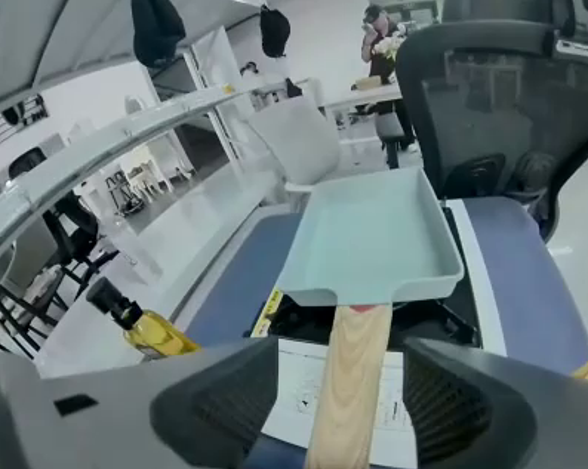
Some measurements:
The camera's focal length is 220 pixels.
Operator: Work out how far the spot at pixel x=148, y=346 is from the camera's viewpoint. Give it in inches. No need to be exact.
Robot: 10 inches
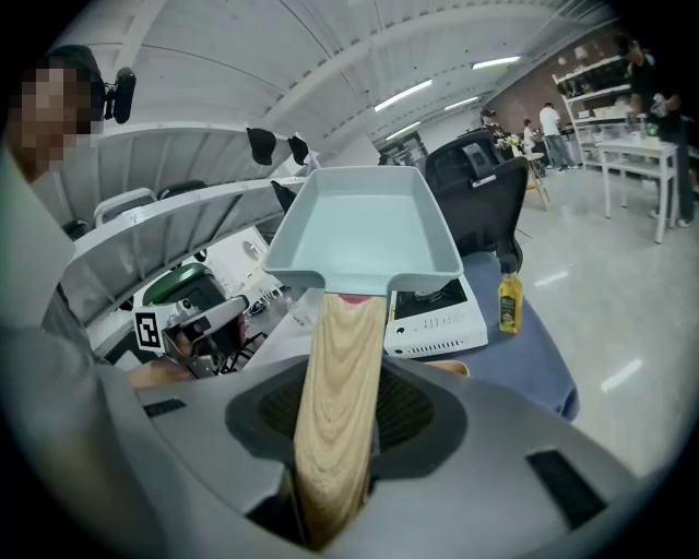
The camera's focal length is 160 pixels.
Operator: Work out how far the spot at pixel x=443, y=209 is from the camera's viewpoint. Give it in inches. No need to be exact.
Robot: 22 inches
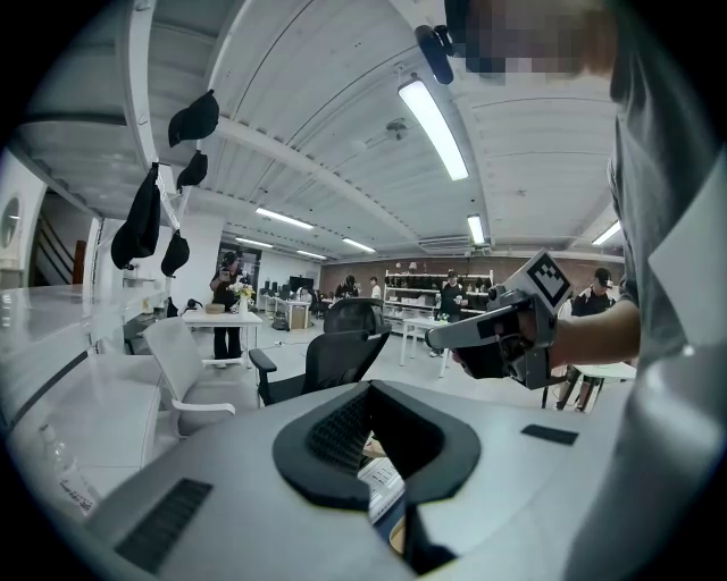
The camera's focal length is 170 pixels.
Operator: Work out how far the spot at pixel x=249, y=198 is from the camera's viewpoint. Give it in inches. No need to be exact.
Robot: 115 inches
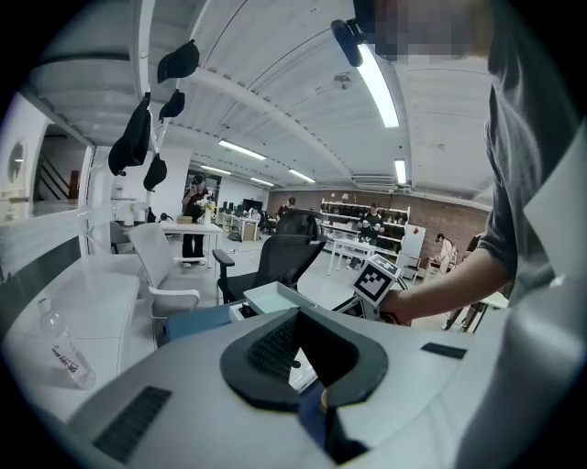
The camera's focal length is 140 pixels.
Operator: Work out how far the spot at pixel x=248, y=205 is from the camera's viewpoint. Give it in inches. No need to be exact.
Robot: 195 inches
